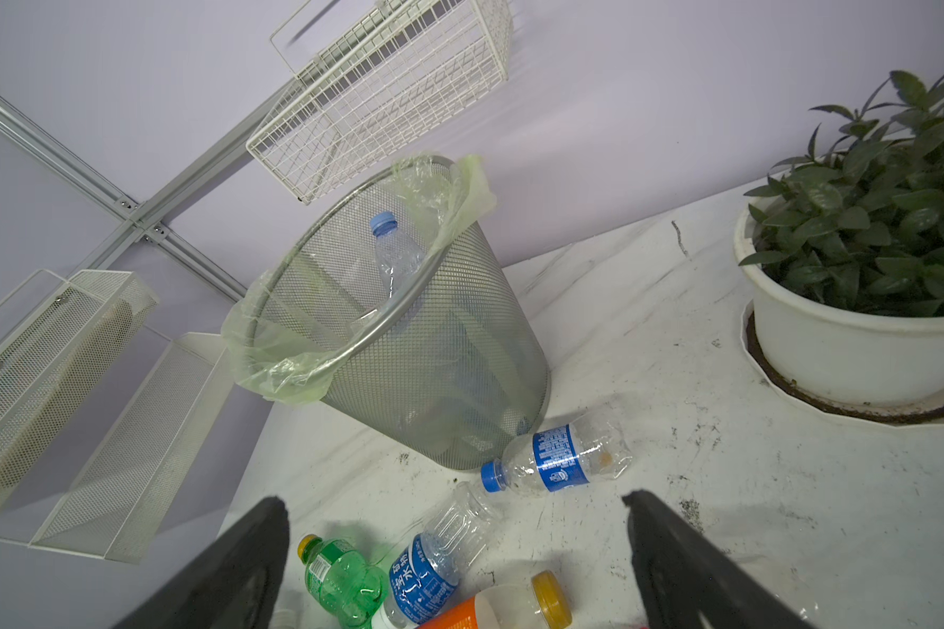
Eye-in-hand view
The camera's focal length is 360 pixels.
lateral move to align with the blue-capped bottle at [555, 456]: right: 107 mm
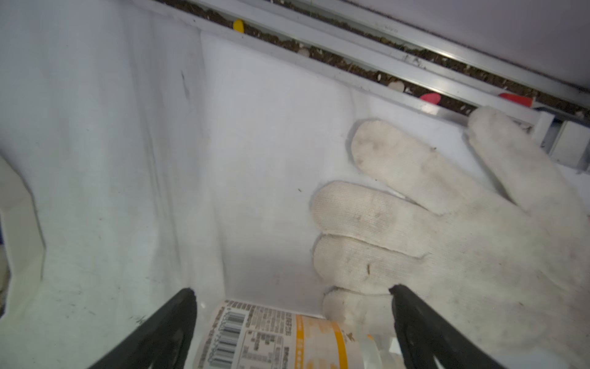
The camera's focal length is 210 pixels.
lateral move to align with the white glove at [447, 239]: right: 101 mm
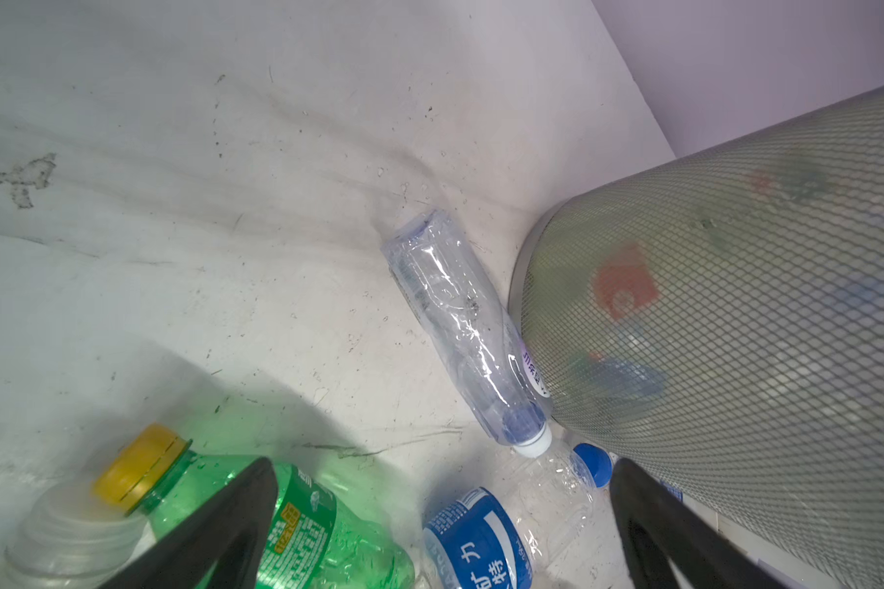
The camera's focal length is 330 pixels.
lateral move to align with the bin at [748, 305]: right: 127 mm
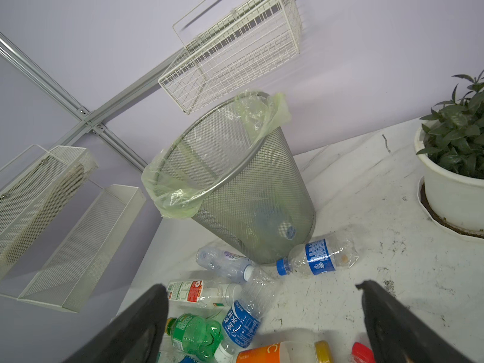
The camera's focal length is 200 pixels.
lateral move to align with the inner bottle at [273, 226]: right: 26 mm
